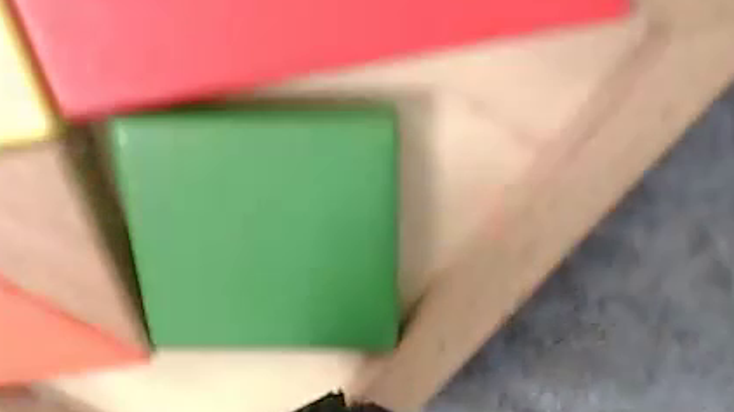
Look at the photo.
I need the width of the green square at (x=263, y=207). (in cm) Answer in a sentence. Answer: To fit around the green square at (x=263, y=207), the fingers should spread 3.7 cm.
